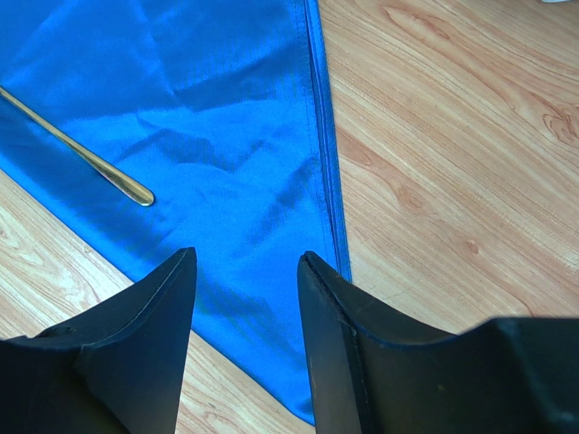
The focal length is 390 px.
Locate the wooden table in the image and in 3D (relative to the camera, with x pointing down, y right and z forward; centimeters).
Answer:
(481, 136), at (-5.2, 12.3, 26.6)

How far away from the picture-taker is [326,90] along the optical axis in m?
0.258

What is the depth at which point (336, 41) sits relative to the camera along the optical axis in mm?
264

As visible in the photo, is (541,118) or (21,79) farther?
(541,118)

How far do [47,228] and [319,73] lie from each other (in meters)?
0.207

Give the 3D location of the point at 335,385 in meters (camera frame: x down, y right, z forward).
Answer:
(0.036, 0.010, 0.085)

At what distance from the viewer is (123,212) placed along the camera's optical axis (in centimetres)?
24.4

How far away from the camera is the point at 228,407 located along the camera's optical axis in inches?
9.51

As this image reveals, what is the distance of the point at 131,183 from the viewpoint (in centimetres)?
24.5

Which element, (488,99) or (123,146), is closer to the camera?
(123,146)

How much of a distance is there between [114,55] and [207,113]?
0.251 feet

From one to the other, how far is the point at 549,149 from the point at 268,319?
0.211 metres

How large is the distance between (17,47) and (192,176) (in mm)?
154

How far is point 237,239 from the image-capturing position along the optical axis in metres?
0.248

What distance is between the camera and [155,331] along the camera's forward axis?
8.7 cm

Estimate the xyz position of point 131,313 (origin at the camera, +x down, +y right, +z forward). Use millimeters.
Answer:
(21, -35, 83)

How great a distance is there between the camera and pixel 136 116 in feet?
0.817
